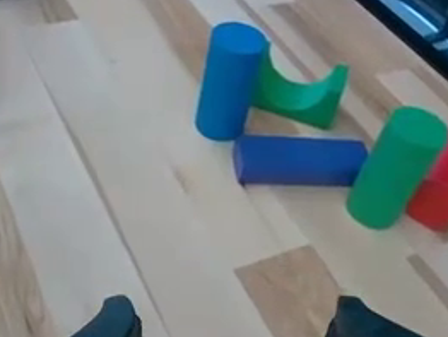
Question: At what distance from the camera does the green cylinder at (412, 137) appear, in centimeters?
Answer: 25.6 cm

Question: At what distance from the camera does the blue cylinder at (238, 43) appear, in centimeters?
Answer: 28.2 cm

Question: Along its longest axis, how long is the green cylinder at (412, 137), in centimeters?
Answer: 6.5 cm

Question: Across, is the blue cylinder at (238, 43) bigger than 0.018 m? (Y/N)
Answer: Y

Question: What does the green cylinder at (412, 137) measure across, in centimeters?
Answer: 2.8 cm

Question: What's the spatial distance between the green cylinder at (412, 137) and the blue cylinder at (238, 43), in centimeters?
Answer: 9.8 cm

